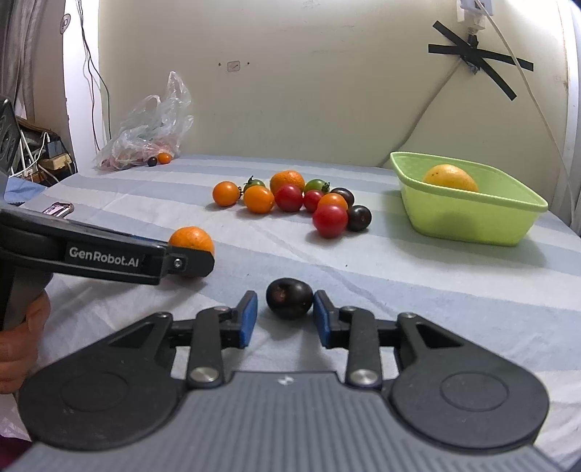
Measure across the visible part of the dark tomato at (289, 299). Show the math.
True span ≈ 2.4 cm
Opposite edges: (289, 277), (289, 320)
Span in pixels = 320 - 277 = 43 px
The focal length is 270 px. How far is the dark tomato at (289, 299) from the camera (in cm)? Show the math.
Depth = focal length * true span / span in pixels = 270 * 2.4 / 43 = 15.1 cm
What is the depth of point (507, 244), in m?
0.21
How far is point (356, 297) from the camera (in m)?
0.17
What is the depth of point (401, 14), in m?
0.35
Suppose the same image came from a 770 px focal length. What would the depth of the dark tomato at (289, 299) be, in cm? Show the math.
Depth = focal length * true span / span in pixels = 770 * 2.4 / 43 = 43.0 cm
